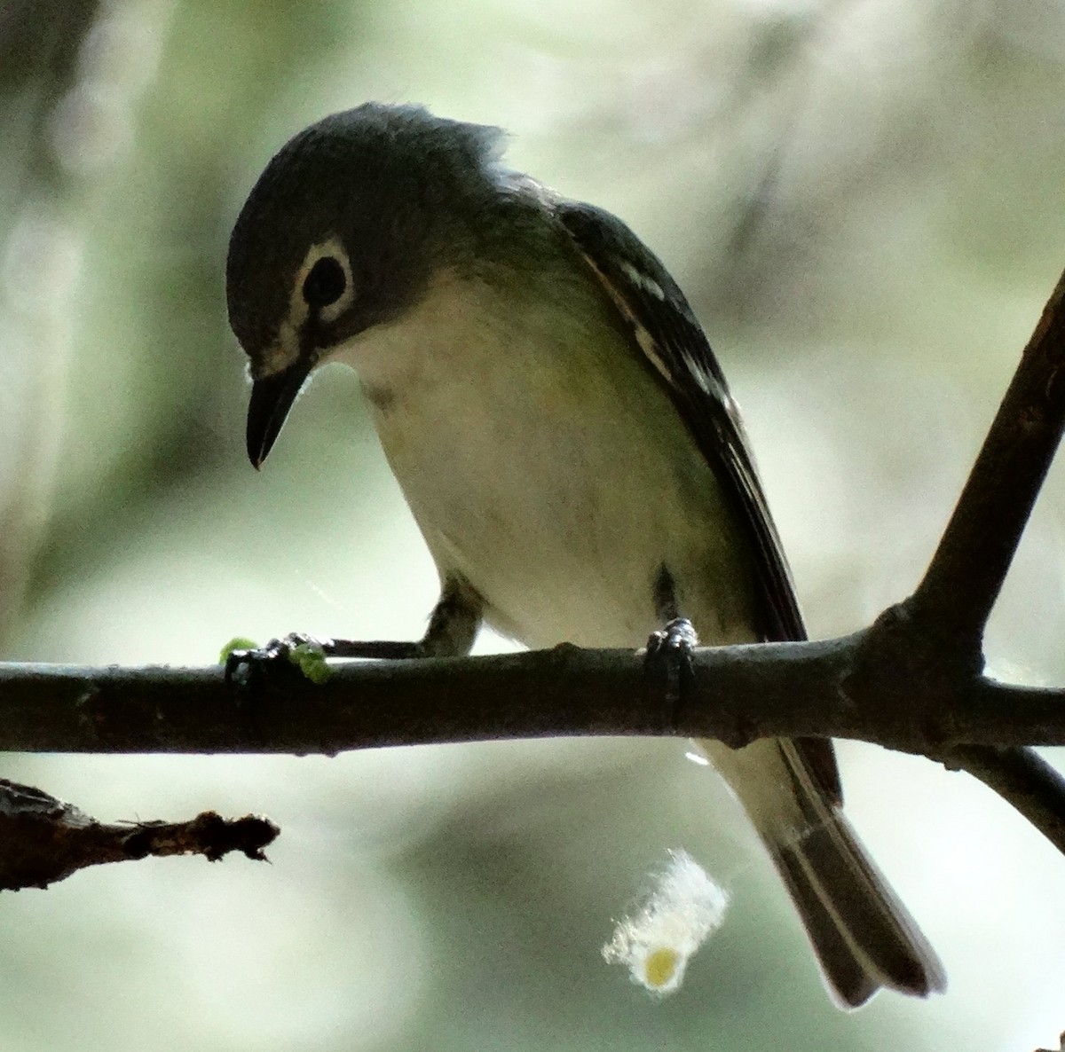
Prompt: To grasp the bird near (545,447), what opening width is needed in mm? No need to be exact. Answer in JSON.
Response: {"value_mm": 51}

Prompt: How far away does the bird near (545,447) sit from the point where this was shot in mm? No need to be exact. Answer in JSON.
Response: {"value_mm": 214}

